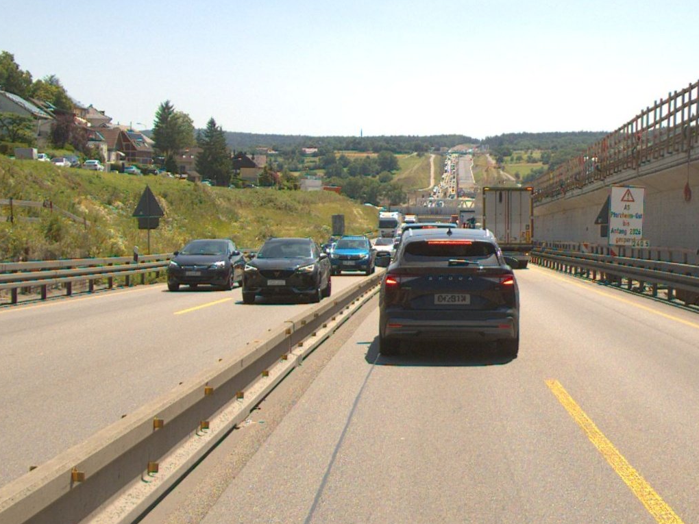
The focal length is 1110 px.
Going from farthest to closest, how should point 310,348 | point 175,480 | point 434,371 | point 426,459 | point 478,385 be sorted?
point 310,348
point 434,371
point 478,385
point 426,459
point 175,480

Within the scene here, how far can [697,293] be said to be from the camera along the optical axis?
27529 millimetres

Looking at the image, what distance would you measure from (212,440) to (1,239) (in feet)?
78.5

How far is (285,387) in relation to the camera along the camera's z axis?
1140 cm

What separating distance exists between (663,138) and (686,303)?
17342 millimetres

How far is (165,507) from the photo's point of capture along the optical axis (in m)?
6.55

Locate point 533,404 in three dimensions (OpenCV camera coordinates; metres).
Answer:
(1.69, 1.25, 10.08)

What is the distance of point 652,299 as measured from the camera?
26.4 metres

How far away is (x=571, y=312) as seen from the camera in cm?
2205

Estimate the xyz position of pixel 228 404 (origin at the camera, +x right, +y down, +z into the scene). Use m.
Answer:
(-0.97, 1.10, 9.06)

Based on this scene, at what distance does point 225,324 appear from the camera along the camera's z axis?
19.5 m

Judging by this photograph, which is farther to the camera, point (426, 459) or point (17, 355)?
point (17, 355)

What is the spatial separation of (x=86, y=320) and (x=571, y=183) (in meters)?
53.8

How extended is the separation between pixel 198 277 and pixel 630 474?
88.5ft

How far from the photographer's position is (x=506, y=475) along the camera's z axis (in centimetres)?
716

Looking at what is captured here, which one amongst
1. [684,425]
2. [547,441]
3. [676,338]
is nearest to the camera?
[547,441]

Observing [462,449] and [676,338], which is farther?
[676,338]

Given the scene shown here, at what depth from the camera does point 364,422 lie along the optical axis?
929 centimetres

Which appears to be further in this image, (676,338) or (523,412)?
(676,338)

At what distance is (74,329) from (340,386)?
8188 mm

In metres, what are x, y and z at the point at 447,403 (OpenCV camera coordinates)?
(0.91, 1.25, 10.23)

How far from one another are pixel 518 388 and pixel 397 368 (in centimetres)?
209

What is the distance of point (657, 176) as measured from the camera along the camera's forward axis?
43.1m
